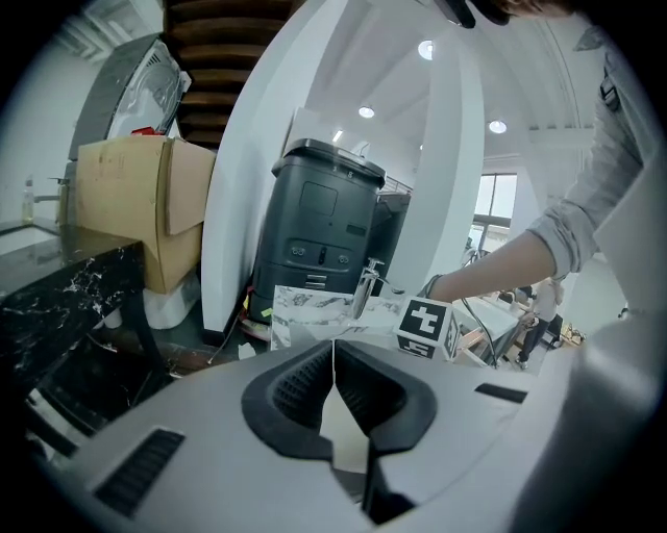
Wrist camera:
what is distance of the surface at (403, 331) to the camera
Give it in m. 0.192 m
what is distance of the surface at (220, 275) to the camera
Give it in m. 0.569 m
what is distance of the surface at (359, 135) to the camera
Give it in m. 4.326 m
